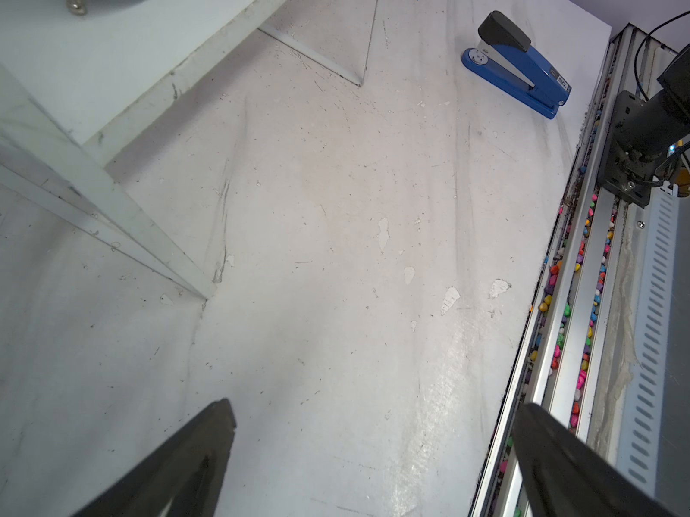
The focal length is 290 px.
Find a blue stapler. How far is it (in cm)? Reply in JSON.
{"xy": [503, 60], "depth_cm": 39.4}
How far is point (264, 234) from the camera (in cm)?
27.2
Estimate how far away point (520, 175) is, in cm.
36.5
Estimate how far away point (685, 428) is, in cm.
28.8
